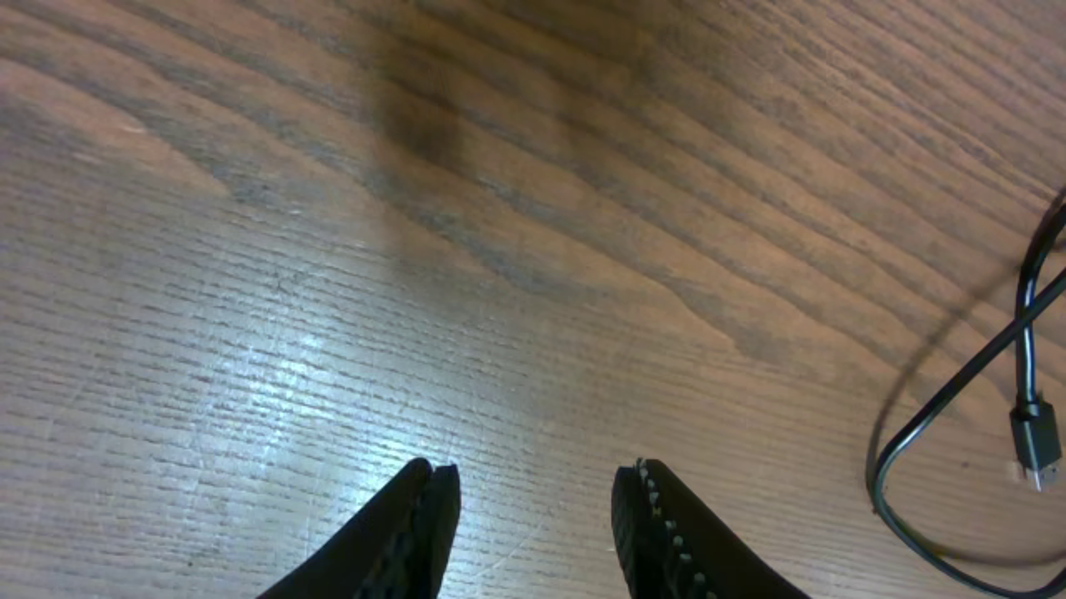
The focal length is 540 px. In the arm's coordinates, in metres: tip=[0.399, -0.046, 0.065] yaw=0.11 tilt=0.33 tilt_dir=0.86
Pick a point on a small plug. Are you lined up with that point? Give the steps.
Small plug: pixel (1035, 426)
Where the gripper would land: (474, 354)
Offset right in the picture ~ 0.230 m
Offset up in the picture ~ -0.046 m
Picture right, in the arm's axes = (cos(yaw), sin(yaw)) = (cos(0.11), sin(0.11)) = (0.994, 0.110)
Picture up, in the arm's axes = (-sin(yaw), cos(yaw)) = (-0.110, 0.994)
Move = offset right * picture right + offset up * picture up = 0.230 * (0.994, 0.110) + (-0.046) * (-0.110, 0.994) = (0.234, -0.020) m
New position = tip + move = (0.399, -0.046) + (0.234, -0.020) = (0.633, -0.066) m
Length of the move = sqrt(0.234**2 + (-0.020)**2) = 0.235 m
Lined up (within 0.02 m)? 0.235 >= 0.02, so no
